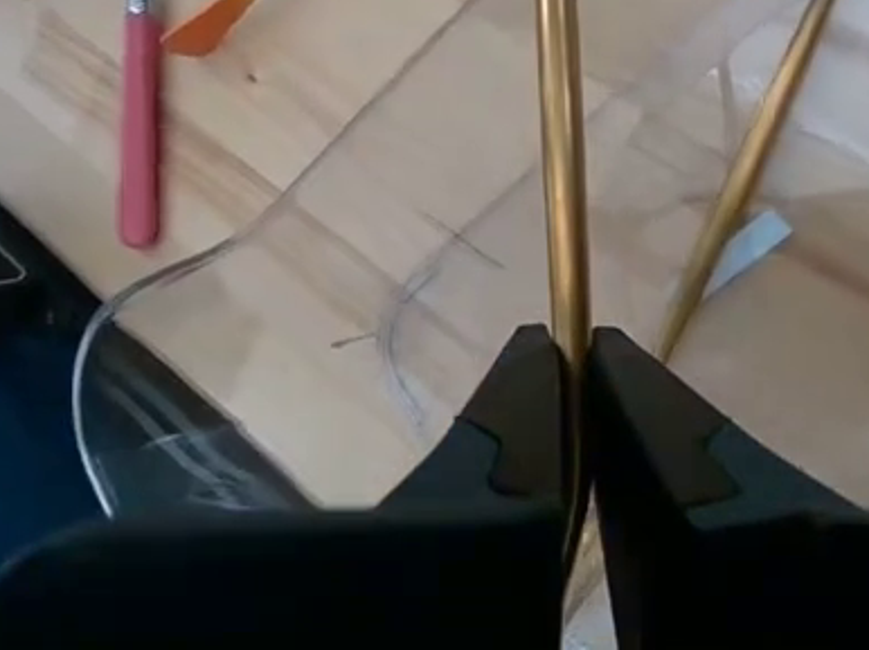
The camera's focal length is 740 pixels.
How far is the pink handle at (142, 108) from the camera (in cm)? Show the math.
Actual size ≈ 9.6 cm
Edges: (137, 248), (146, 14)
Size in the image = √((146 - 137)² + (248 - 14)²) = 234 px
Distance from the camera = focal length · actual size / size in the image = 740 · 9.6 / 234 = 30.4 cm
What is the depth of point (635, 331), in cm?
22.8
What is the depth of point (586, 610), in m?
0.230
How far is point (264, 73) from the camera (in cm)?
28.6
